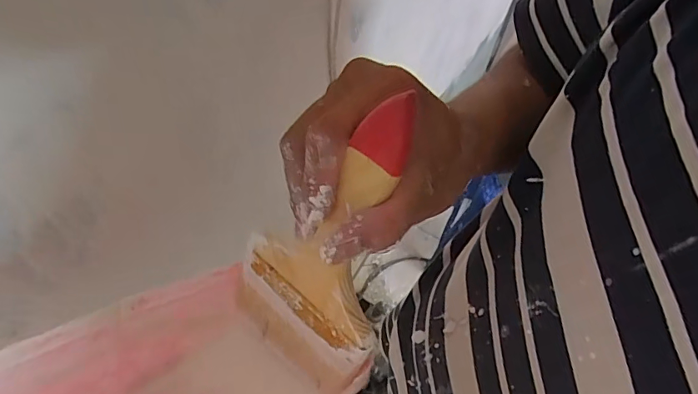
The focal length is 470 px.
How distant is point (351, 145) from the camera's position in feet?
0.649

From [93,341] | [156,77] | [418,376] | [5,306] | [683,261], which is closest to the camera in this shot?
[683,261]

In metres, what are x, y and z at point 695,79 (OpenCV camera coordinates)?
(0.137, -0.046, 0.189)

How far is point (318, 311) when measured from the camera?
0.852 feet

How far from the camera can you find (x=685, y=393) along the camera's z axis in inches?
6.93

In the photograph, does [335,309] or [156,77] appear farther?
[156,77]

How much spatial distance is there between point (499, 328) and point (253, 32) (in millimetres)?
351

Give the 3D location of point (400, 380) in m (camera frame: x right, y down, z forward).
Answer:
(0.046, 0.164, 0.423)

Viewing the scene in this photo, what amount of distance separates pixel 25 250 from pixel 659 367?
0.339 metres

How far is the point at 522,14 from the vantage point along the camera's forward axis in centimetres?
37.5

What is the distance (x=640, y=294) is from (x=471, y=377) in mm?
141

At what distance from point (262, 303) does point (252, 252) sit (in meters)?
0.036

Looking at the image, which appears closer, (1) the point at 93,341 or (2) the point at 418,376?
(1) the point at 93,341

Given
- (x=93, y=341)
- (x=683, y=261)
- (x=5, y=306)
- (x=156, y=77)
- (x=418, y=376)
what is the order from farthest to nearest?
(x=156, y=77)
(x=418, y=376)
(x=5, y=306)
(x=93, y=341)
(x=683, y=261)

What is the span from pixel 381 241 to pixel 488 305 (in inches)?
5.55

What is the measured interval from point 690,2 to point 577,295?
13.8 cm

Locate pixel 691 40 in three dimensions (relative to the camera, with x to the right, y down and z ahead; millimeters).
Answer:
(140, -64, 196)

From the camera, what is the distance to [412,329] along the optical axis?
413 mm

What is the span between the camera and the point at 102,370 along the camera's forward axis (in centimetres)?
24.8

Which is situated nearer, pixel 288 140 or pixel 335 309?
pixel 288 140

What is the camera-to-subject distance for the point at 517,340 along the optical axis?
27.5 cm

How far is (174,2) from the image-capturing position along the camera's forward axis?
39.3 cm

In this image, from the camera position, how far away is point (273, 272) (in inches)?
10.72
